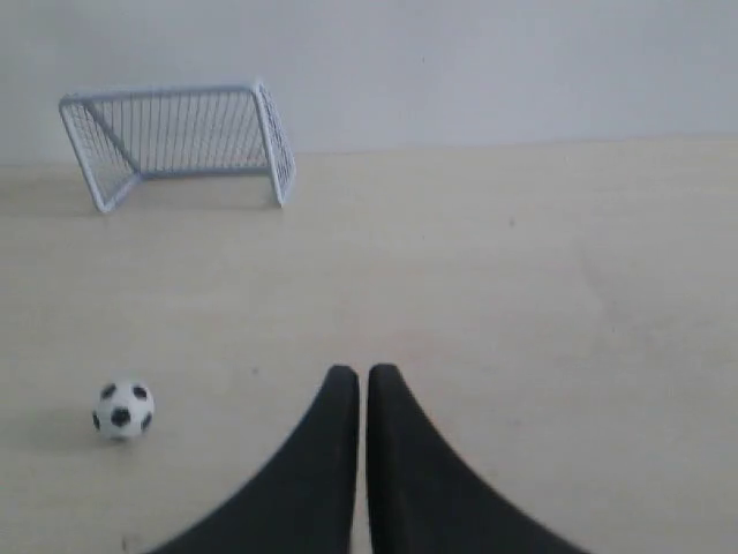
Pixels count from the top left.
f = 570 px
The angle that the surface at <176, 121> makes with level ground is 85 deg.
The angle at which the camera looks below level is 36 deg.
